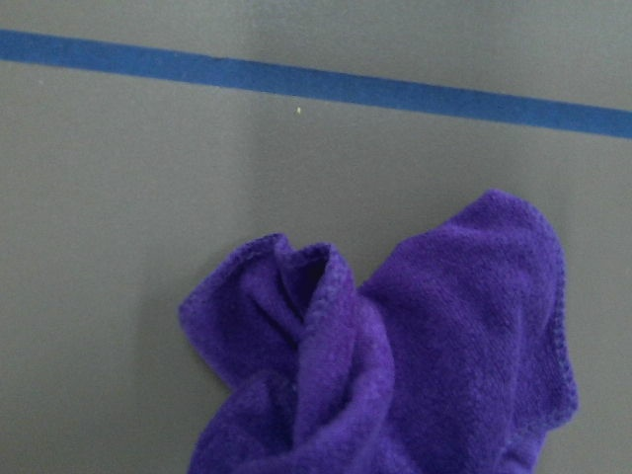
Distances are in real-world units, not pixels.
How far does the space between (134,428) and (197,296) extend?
57 millimetres

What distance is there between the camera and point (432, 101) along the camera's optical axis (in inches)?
6.46

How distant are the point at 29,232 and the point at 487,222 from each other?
0.499 ft

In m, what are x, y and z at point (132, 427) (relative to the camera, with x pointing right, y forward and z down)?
(-0.064, 0.158, 0.066)

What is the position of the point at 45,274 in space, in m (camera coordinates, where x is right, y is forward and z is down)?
(-0.091, 0.154, 0.013)

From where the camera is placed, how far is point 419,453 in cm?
12.8

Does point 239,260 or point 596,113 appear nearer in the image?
point 239,260

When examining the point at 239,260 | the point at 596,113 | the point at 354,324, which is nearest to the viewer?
the point at 354,324

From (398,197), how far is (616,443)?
0.129 meters

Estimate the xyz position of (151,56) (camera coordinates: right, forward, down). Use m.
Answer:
(-0.056, 0.154, -0.061)

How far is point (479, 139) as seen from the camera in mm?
166

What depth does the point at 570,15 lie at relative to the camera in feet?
0.550

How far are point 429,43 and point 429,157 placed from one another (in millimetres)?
40

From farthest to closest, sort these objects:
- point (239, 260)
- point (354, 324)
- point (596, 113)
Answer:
point (596, 113) > point (239, 260) > point (354, 324)

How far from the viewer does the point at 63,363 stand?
15.5 cm

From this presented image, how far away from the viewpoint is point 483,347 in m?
0.130

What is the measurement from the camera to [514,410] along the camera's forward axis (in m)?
0.147

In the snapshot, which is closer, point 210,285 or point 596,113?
point 210,285

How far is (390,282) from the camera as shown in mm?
145

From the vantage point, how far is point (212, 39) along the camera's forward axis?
0.512 ft

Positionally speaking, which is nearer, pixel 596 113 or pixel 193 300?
pixel 193 300

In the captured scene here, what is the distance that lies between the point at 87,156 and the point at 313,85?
0.081 m

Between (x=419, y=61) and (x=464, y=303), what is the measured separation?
0.087 metres
